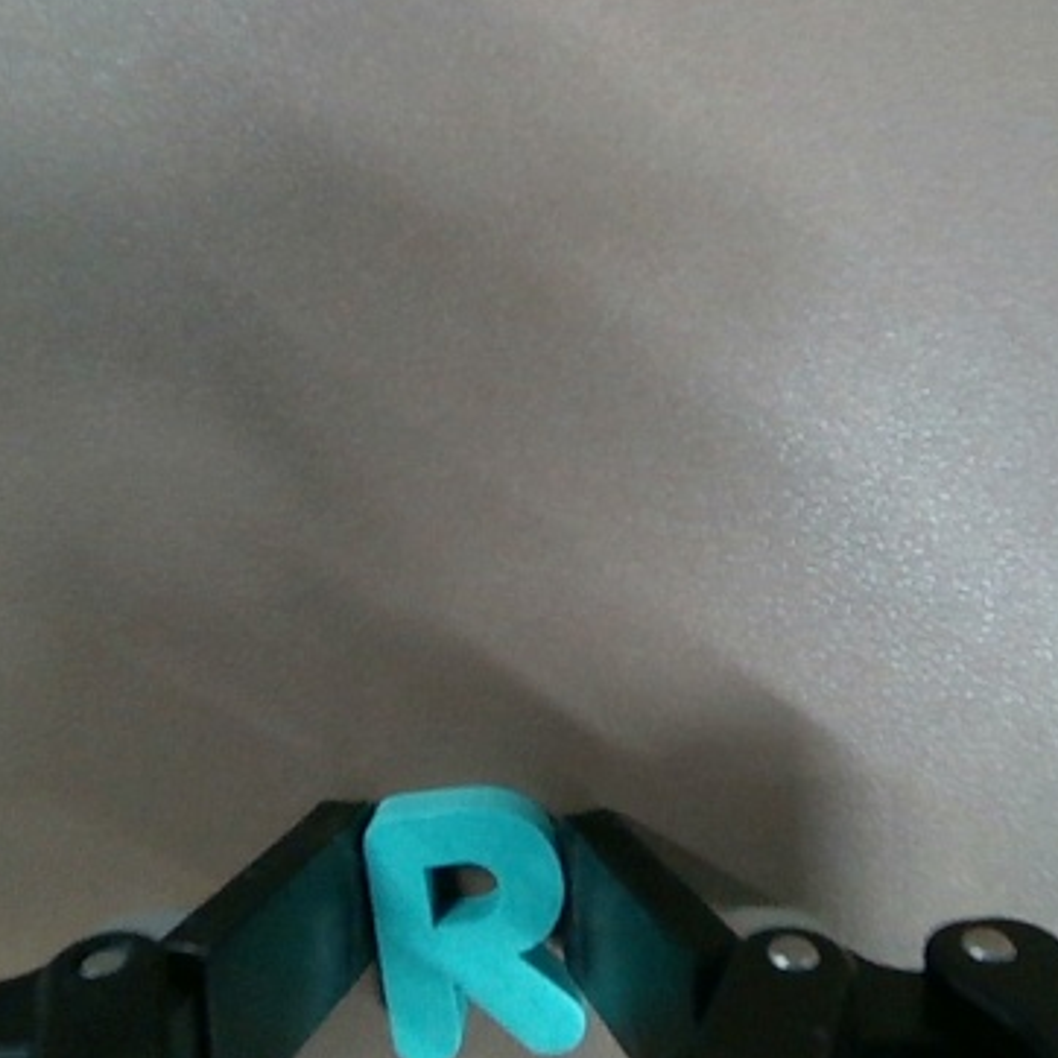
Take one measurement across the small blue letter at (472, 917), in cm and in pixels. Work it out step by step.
Actual size ≈ 2.7 cm
Edges: (455, 791), (486, 1011)
Size in pixels = sqrt((486 - 455)^2 + (1011 - 791)^2) = 222 px
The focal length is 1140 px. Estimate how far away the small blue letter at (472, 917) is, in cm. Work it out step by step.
Distance from the camera = focal length * actual size / size in pixels = 1140 * 2.7 / 222 = 13.9 cm
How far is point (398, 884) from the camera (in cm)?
13.7
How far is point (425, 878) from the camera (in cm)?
13.7
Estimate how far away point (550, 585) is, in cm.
14.5
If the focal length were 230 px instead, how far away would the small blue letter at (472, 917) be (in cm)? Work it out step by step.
Distance from the camera = focal length * actual size / size in pixels = 230 * 2.7 / 222 = 2.8 cm
